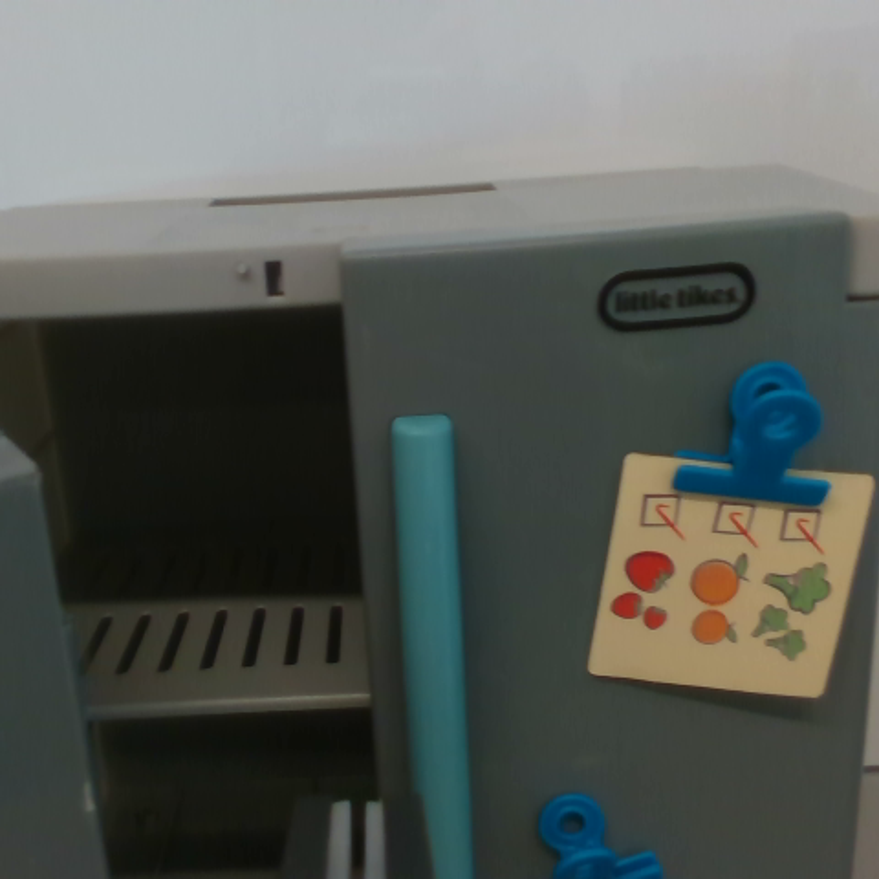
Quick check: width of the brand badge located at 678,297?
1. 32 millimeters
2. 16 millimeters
2
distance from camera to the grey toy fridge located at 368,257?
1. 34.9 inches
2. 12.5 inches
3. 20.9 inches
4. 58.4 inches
2
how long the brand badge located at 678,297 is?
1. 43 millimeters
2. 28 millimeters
1
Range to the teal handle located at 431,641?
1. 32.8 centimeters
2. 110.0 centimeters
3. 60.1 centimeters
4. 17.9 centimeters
1
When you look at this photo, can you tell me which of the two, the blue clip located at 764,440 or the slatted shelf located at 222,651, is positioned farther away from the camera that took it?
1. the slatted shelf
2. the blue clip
1
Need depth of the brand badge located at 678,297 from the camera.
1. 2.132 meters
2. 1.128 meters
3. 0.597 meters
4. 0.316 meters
4
